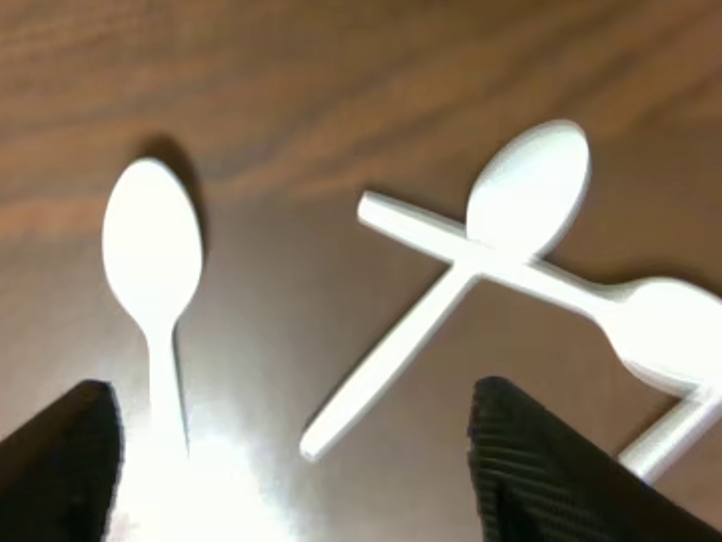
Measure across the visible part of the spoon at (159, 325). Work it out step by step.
Real size ≈ 12.8 cm
Endpoints: (143, 159), (173, 465)
Size in pixels = √((173 − 143)² + (465 − 159)²) = 307 px
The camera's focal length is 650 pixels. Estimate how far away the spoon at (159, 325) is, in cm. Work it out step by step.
Distance = focal length × real size / size in pixels = 650 × 12.8 / 307 = 27.1 cm
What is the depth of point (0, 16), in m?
0.258
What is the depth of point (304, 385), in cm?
26.7
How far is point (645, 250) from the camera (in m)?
0.259
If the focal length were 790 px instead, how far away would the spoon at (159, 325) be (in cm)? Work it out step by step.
Distance = focal length × real size / size in pixels = 790 × 12.8 / 307 = 32.9 cm
